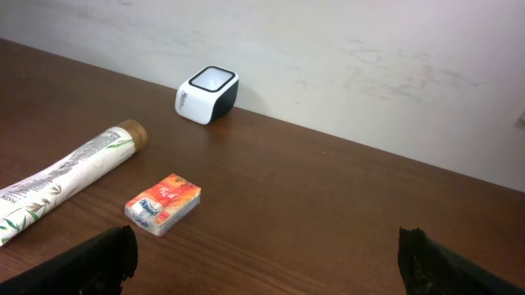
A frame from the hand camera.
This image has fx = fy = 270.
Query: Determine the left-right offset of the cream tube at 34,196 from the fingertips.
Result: The left/right gap between the gripper fingers and the cream tube at 34,196 measures 23.3 centimetres to the left.
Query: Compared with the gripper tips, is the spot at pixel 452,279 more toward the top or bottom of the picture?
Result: The spot at pixel 452,279 is closer to the bottom edge than the gripper tips.
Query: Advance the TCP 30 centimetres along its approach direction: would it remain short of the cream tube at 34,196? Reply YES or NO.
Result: NO.
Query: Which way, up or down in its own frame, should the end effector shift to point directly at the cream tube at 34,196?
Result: To aim directly at the cream tube at 34,196, the end effector must shift, in its own frame, down.
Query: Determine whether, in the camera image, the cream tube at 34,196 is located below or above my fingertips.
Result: The cream tube at 34,196 appears above the fingertips in the camera image.
